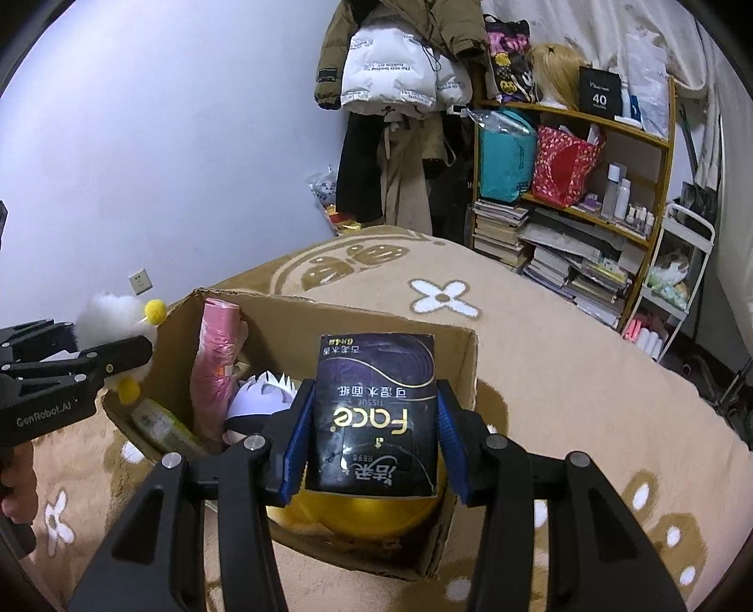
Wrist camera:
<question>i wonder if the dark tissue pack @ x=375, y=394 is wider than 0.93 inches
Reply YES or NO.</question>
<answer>YES</answer>
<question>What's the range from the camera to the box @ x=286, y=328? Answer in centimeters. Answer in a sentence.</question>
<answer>From the viewpoint of this photo, the box @ x=286, y=328 is 22.7 centimeters away.</answer>
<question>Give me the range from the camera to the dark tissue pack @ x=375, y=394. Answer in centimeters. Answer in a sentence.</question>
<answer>Relative to the camera, the dark tissue pack @ x=375, y=394 sits at a depth of 9.9 centimeters.</answer>
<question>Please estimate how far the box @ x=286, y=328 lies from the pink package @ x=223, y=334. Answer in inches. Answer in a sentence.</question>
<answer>Going straight from the box @ x=286, y=328 to the pink package @ x=223, y=334 covers 2.0 inches.</answer>
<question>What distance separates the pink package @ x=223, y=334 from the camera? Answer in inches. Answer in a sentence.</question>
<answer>Along the camera's viewing axis, the pink package @ x=223, y=334 is 8.2 inches out.</answer>
